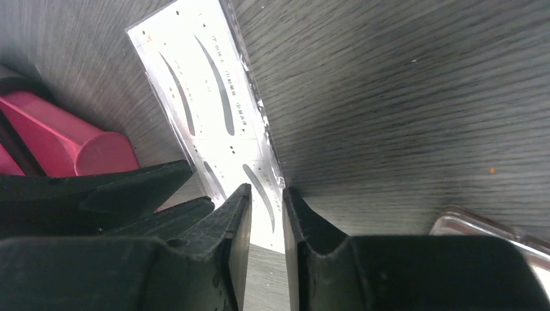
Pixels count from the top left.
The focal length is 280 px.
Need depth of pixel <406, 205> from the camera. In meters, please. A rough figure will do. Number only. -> 0.11
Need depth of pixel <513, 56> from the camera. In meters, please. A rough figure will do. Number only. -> 0.07
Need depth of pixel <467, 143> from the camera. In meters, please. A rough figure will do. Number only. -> 0.08
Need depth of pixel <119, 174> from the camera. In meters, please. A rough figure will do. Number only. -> 0.18
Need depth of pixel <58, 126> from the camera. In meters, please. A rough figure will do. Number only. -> 0.25
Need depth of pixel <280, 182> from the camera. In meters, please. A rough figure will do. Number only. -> 0.15
